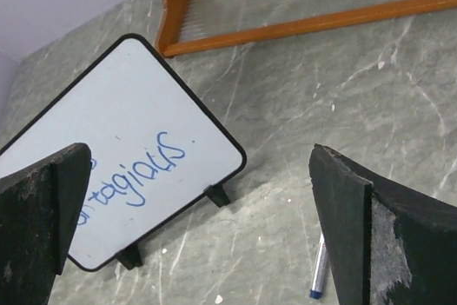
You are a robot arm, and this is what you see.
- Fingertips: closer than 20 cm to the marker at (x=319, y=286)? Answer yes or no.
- no
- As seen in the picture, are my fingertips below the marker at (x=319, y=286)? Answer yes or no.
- no
